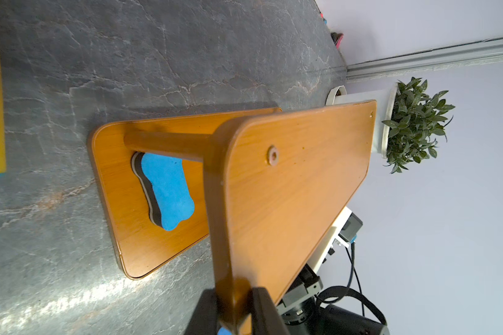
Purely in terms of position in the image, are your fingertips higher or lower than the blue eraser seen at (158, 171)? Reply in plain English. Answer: In the image, the fingertips appear lower than the blue eraser seen at (158, 171).
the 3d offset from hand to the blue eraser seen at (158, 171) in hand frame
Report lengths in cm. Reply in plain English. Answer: 5.8cm left, 1.9cm up and 9.4cm forward, gripper frame.
